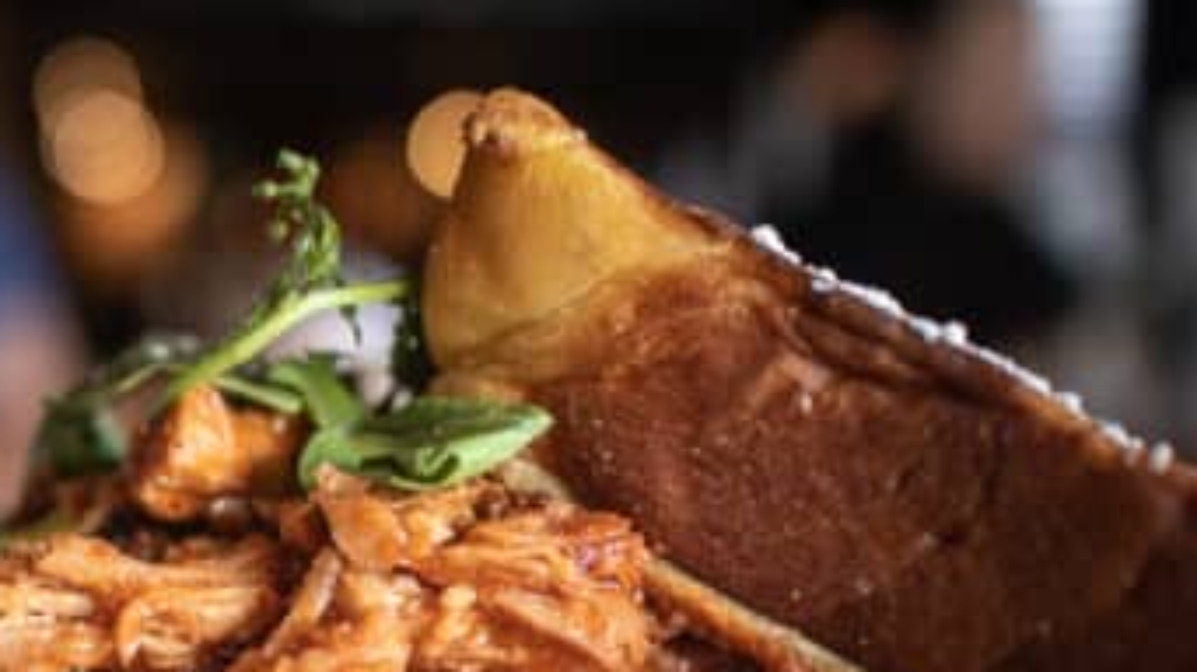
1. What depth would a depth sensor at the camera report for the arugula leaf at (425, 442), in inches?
about 13.4 inches
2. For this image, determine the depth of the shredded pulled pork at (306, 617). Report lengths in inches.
about 13.0 inches
